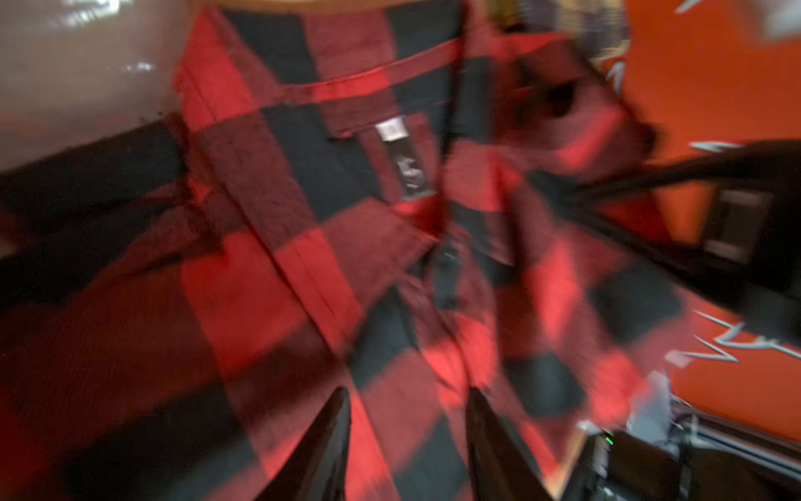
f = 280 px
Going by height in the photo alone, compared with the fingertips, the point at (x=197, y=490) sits lower.
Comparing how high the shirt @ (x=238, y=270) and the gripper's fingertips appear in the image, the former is higher.
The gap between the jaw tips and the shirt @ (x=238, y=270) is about 3.0 inches.
